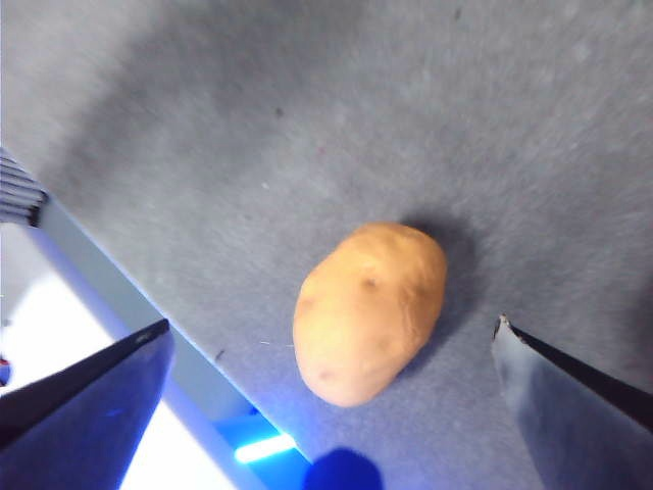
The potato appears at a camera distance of 0.20 meters.
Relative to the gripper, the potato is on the right.
